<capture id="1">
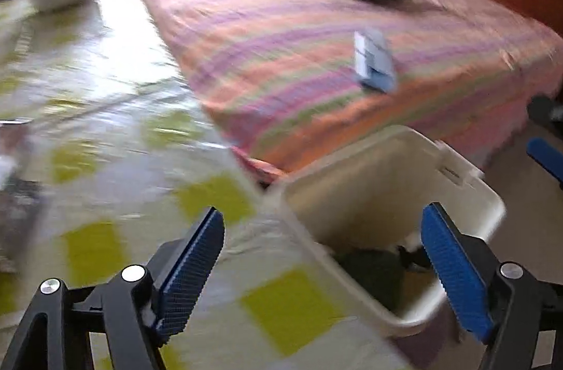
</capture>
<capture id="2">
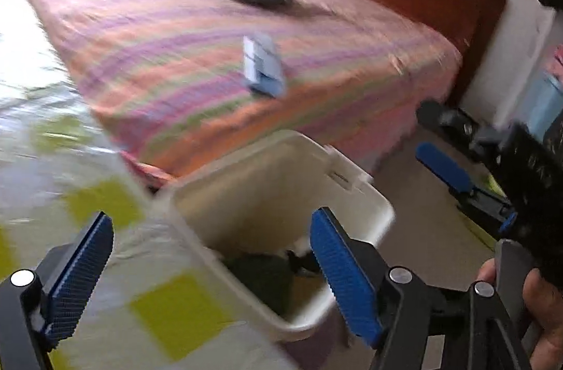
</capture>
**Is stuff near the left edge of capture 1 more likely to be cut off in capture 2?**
yes

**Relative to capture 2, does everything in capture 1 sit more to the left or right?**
right

